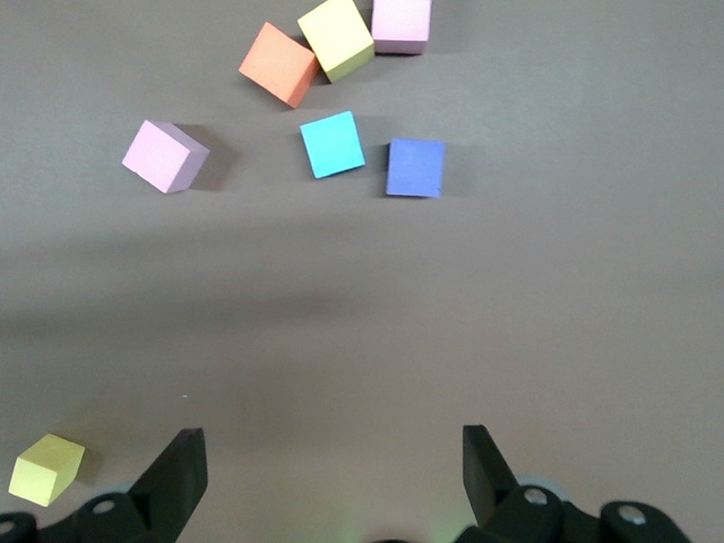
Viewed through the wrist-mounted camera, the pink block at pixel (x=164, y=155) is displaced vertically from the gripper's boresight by 6.1 inches up.
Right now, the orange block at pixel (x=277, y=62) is 16.8 inches from the gripper tips.
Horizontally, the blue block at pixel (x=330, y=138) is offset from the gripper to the left.
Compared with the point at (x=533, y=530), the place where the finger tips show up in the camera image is higher.
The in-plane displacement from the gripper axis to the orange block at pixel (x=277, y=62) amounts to 3.2 inches to the left and 9.8 inches up.
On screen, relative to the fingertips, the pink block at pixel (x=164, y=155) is higher.
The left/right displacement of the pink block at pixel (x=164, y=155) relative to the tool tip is 8.4 inches to the left.
